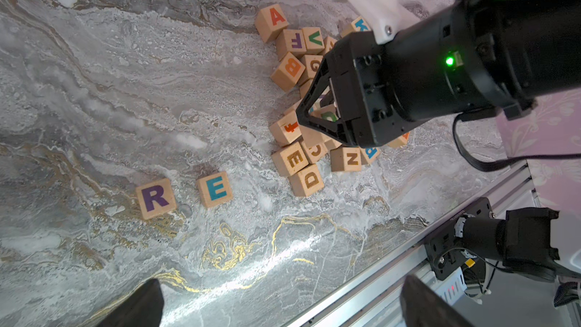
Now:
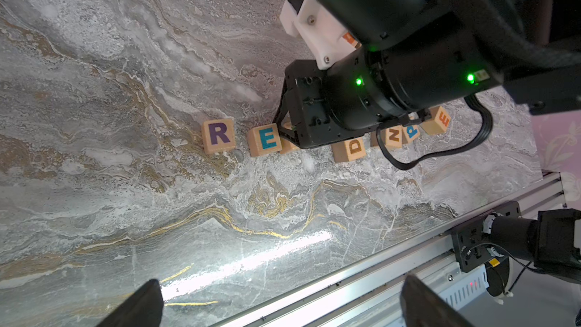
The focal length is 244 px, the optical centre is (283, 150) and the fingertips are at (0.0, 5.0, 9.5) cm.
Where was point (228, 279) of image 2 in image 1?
out of view
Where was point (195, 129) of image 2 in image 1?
[132, 192]
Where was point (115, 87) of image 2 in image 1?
[31, 164]
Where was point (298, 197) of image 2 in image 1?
[258, 240]
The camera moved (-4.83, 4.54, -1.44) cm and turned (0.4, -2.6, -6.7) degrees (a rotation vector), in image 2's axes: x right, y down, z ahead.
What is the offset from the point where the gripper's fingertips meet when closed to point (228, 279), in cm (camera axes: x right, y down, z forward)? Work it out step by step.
Match in image 1: out of view, so can't triangulate
Depth ≈ 26.6 cm
Right of the camera ≈ -6.0 cm
Down from the camera ≈ 13.1 cm
From the fingertips = (right, down, depth) - fingertips = (-6.0, 13.1, 26.6) - (0.0, 5.0, 9.5) = (-6.0, 8.1, 17.1) cm
Between the fingers? no
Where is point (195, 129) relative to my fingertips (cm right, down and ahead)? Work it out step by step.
Match in image 1: (132, 192)
Lens distortion: small
Without the rotation = (132, 192) rotated by (-0.4, 2.6, 6.7) degrees = (143, 176)
Disparity in x = 143 - 195 = -52 px
Pixels from centre = 143 - 283 = -140 px
Depth = (focal length × move right - pixels from centre × move ahead) / disparity = (244 × (-4.83) - (-140) × (-1.44)) / (-52) = (-1178.52 - 201.6) / (-52) = -1380.12 / (-52) = 26.5 cm
Right of the camera = (x - centre x) × depth / focal length = (195 - 283) × 26.5 / 244 = -9.6 cm
Down from the camera = (y - centre y) × depth / focal length = (129 - 150) × 26.5 / 244 = -2.3 cm
From the fingertips = (right, down, depth) - fingertips = (-9.6, -2.3, 26.5) - (0.0, 5.0, 9.5) = (-9.6, -7.3, 17.0) cm
Between the fingers? no
